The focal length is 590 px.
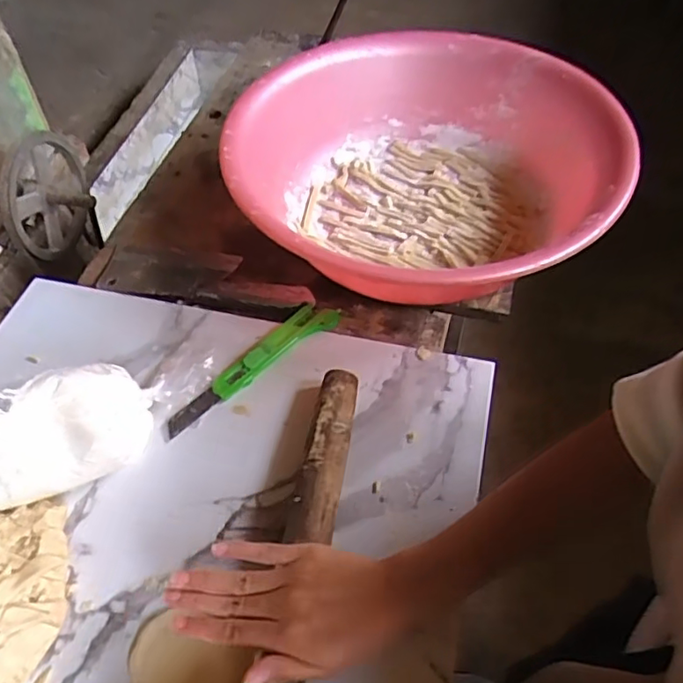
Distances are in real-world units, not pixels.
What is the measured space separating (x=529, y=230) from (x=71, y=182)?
2.535ft

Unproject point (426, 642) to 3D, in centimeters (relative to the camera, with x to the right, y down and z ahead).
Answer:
(6.0, 21.1, 41.4)

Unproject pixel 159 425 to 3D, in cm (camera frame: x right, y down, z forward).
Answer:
(-16.3, 7.6, 53.1)

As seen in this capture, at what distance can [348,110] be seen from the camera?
0.761 metres

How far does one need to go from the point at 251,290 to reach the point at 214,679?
0.354m

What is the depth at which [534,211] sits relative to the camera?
70.0cm

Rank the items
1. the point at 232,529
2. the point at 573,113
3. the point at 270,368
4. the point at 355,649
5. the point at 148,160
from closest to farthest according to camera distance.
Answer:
the point at 355,649
the point at 232,529
the point at 270,368
the point at 573,113
the point at 148,160

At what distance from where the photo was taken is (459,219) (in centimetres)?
67.9

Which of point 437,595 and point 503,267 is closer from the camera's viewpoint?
point 437,595

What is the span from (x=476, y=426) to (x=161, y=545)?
281mm

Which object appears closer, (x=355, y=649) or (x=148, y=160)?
(x=355, y=649)

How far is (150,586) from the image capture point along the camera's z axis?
0.447m

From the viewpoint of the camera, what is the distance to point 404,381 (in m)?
0.548

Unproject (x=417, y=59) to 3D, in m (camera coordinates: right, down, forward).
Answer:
(0.097, -0.360, 0.753)

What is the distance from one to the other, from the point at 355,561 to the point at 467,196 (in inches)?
18.35

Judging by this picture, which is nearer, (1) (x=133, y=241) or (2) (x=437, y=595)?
(2) (x=437, y=595)

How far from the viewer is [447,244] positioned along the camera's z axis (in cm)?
65.6

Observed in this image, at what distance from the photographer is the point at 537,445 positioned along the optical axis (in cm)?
169.8

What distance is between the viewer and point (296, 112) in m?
0.709

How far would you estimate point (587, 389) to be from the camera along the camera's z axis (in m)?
1.742

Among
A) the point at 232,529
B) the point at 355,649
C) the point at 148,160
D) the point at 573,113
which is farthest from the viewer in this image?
the point at 148,160

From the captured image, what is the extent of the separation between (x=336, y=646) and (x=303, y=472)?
13.2 cm

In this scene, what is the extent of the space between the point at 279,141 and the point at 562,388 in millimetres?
1317
